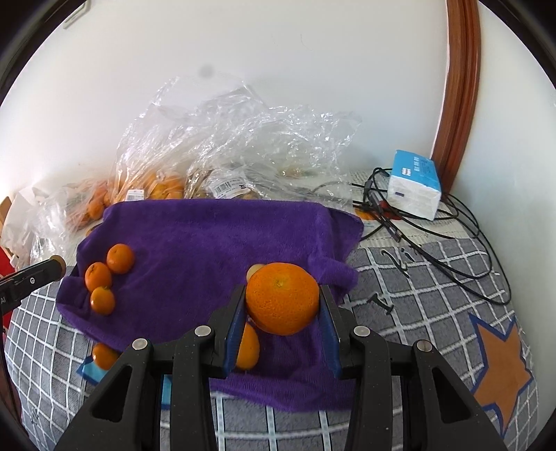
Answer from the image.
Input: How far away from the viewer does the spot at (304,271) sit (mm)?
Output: Estimated at 114 millimetres.
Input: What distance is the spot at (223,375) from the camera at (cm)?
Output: Maybe 6.3 centimetres.
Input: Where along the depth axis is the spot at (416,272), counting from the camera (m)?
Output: Roughly 0.222 metres.
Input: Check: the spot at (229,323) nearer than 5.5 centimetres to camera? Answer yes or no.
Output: No.
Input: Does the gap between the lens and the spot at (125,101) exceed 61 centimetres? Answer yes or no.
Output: No.
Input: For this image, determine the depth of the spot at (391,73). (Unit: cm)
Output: That's 27.5 centimetres.
